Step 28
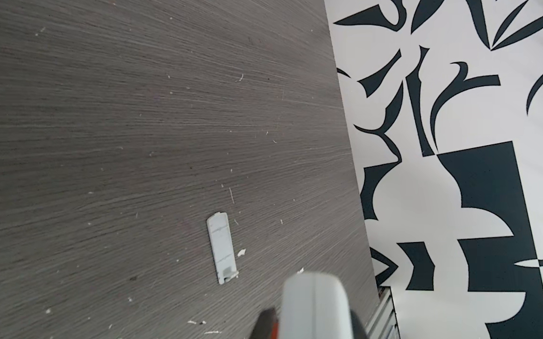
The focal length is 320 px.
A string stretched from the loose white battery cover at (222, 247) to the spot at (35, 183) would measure 16.0 cm.
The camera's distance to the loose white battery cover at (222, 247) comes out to 32.3 cm.
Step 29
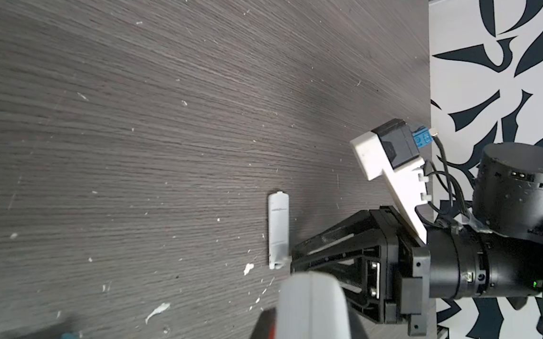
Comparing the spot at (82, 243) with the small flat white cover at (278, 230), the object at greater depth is the small flat white cover at (278, 230).
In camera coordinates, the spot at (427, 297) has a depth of 22.9 cm.
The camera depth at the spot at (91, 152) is 18.8 cm.
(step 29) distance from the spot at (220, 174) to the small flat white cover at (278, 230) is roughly 8.1 cm
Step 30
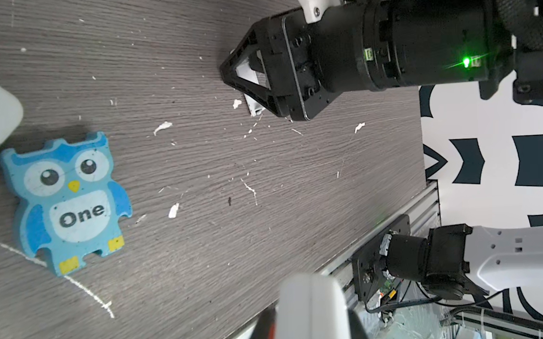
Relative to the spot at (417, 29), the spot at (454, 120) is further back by 50.9 cm.
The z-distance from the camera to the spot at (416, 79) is 18.5 cm.
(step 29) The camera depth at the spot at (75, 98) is 18.2 cm.
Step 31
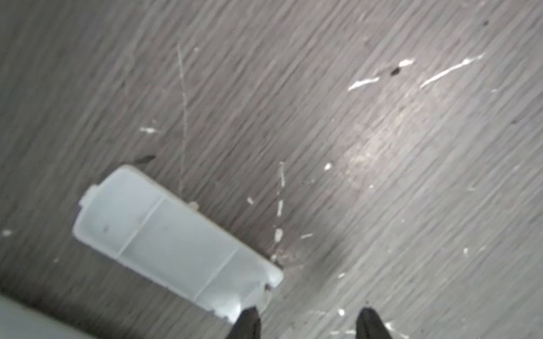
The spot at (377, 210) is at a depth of 10.3 cm.
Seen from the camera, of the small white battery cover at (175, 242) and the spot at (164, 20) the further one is the small white battery cover at (175, 242).
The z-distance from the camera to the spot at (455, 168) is 9.9 cm.
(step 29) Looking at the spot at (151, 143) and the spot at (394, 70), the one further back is the spot at (394, 70).
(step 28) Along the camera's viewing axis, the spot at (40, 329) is 20.5 cm out.
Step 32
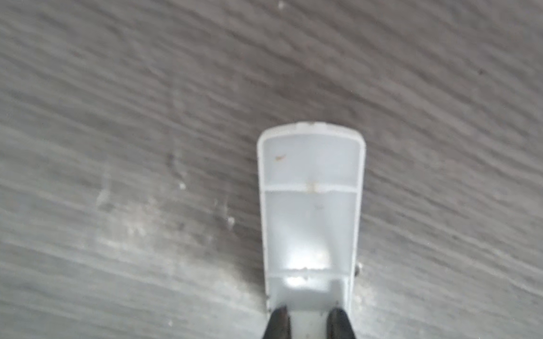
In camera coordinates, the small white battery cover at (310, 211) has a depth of 8.2 cm.
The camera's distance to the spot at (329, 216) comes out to 8.2 cm.
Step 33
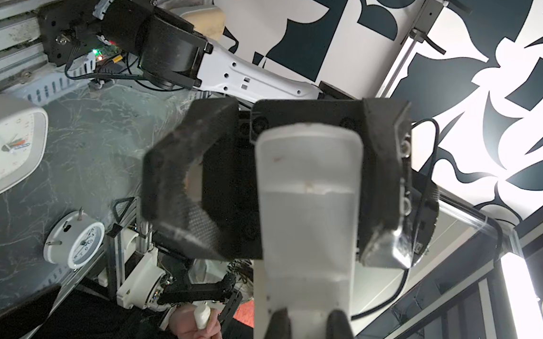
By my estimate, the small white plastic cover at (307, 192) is 8.1 cm from the camera.
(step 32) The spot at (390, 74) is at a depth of 7.1 cm.
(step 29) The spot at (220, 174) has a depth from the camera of 25.0 cm.
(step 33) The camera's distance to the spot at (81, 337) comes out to 88.0 cm.
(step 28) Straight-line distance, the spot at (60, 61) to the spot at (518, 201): 69.2 cm.
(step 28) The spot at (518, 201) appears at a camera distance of 54.9 cm.
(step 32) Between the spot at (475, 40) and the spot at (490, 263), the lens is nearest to the spot at (475, 40).
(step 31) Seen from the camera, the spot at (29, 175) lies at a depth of 9.5 cm.
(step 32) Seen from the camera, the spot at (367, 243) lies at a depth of 9.1 cm.
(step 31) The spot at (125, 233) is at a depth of 10.2 cm.
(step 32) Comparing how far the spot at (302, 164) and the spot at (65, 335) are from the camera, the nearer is the spot at (302, 164).
